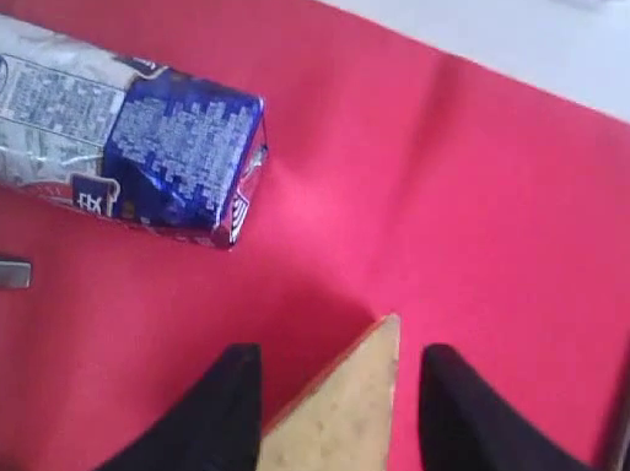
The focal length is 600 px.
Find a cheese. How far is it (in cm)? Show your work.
Position in the image: (327, 453)
Opposite edges: (277, 417), (391, 430)
Size in the image = √((391 - 277)² + (430 - 417)²) = 115 px
Physical size ≈ 3.3 cm
Depth = focal length · physical size / size in the image = 600 · 3.3 / 115 = 17.2 cm
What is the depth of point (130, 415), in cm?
20.2
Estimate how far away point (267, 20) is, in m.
0.230
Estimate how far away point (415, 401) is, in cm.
20.9
